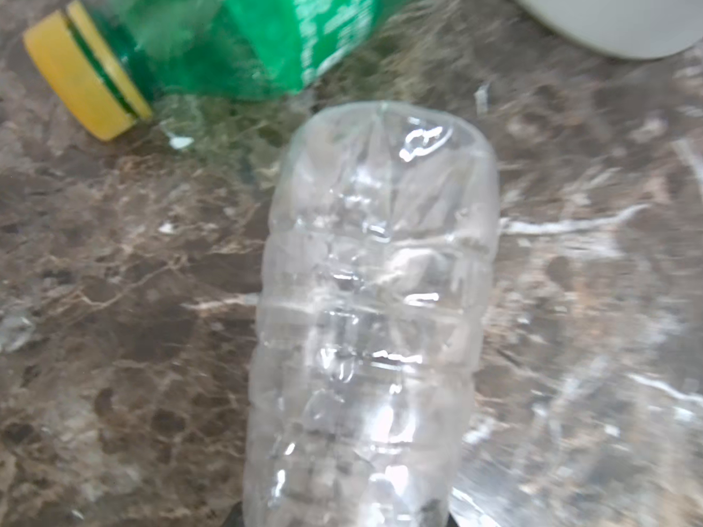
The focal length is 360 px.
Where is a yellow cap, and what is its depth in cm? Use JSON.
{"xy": [61, 60], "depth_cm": 9.8}
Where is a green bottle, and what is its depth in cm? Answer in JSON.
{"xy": [118, 51], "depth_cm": 10.0}
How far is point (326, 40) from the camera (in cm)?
11.3
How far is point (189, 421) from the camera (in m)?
0.12
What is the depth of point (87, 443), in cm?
11.1
